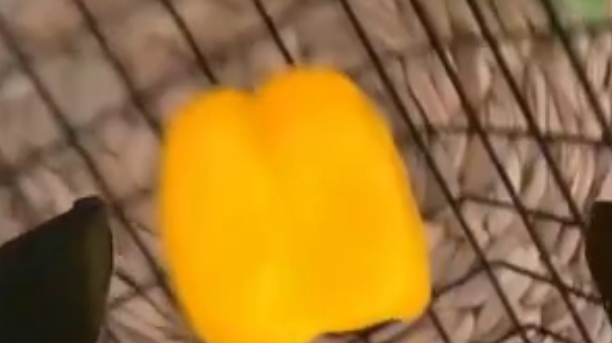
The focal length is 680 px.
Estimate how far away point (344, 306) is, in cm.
15.4
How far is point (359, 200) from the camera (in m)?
0.15
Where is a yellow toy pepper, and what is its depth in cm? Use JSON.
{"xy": [290, 215], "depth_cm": 15.3}
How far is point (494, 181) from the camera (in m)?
0.25
